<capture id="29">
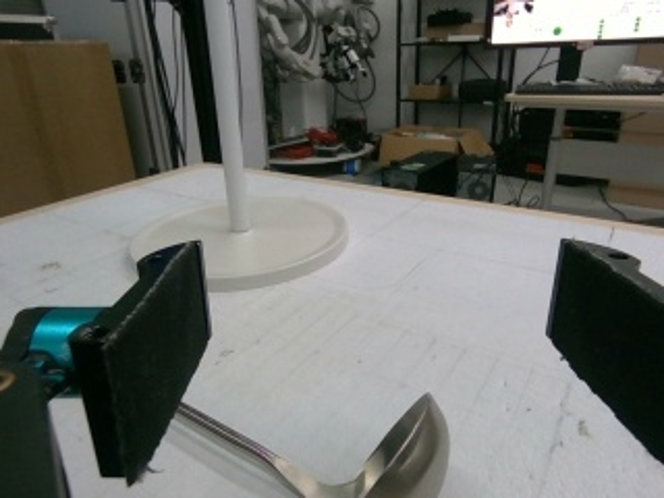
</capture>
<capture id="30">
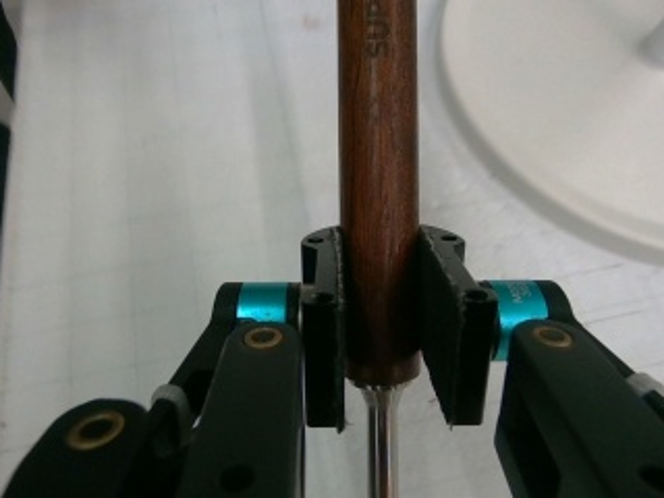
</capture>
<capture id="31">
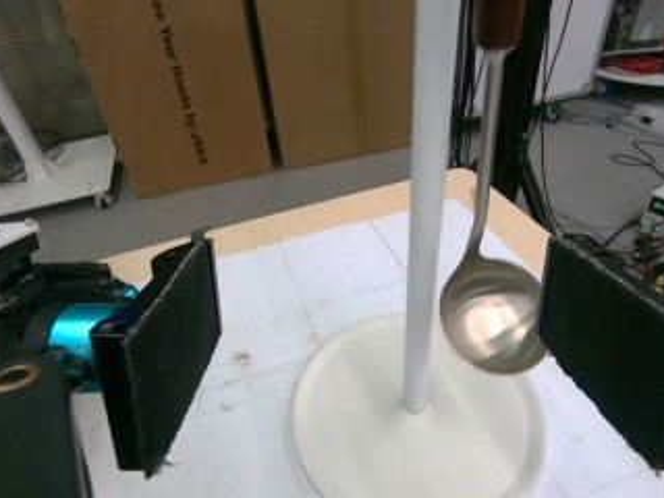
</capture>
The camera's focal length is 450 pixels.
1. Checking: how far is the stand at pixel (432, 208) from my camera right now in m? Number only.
0.26
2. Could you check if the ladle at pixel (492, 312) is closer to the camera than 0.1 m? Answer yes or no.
no
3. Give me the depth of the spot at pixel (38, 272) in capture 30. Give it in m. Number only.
0.17
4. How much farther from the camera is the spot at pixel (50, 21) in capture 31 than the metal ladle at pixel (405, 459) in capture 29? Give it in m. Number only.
2.03
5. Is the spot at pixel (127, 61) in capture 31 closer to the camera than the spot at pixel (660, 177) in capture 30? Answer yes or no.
no
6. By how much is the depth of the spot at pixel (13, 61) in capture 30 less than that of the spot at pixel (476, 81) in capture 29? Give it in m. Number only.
2.41
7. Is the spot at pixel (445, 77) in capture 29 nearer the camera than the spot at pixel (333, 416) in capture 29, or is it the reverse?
spot at pixel (333, 416) in capture 29
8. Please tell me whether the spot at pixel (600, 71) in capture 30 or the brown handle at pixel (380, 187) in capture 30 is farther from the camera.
spot at pixel (600, 71) in capture 30
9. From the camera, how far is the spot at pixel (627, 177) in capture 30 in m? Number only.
0.18
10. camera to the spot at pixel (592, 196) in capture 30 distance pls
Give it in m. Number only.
0.18
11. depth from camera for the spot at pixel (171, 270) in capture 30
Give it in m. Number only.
0.17
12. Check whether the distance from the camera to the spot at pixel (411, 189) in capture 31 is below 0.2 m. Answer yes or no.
no
